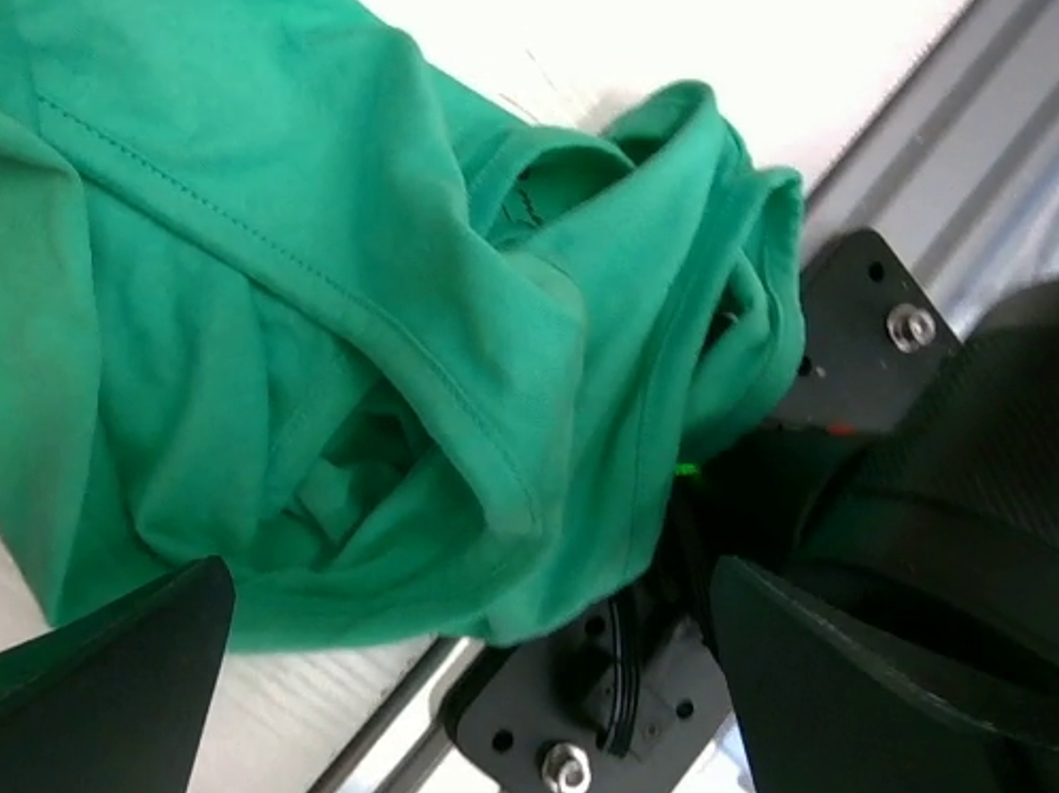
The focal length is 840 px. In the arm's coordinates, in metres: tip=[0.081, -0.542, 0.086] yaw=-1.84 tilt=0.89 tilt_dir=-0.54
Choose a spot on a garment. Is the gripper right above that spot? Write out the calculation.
Garment: pixel (232, 288)
Where the gripper would land: (415, 551)
Gap right in the image ~ -0.038 m
Gap up in the image ~ 0.057 m
Image right, in the arm's axes = (cos(yaw), sin(yaw)) = (cos(-1.84), sin(-1.84)) = (-0.266, -0.964)
Image up, in the arm's axes = (-sin(yaw), cos(yaw)) = (0.964, -0.266)
Move = gap right * image right + gap up * image up = -0.038 * (-0.266, -0.964) + 0.057 * (0.964, -0.266) = (0.065, 0.021) m
New position = tip + move = (0.081, -0.542) + (0.065, 0.021) = (0.146, -0.521) m
Distance to move = sqrt(0.065**2 + 0.021**2) = 0.068 m
Lined up (within 0.02 m)? 0.068 >= 0.02, so no
